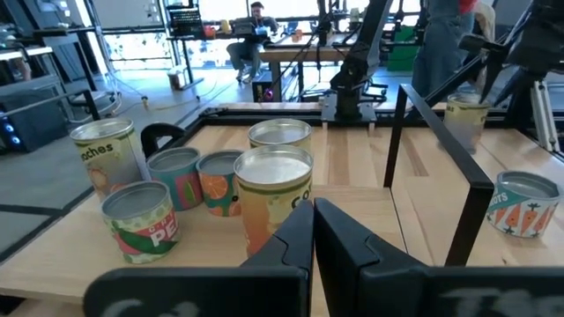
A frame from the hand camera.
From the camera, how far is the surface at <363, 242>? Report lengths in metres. 0.07
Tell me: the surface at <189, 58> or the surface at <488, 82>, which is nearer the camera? surface at <488, 82>
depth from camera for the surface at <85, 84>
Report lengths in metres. 3.55
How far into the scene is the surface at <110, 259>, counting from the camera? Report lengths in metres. 0.29
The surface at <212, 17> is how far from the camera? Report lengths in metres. 3.68
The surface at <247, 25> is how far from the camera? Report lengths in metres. 3.53
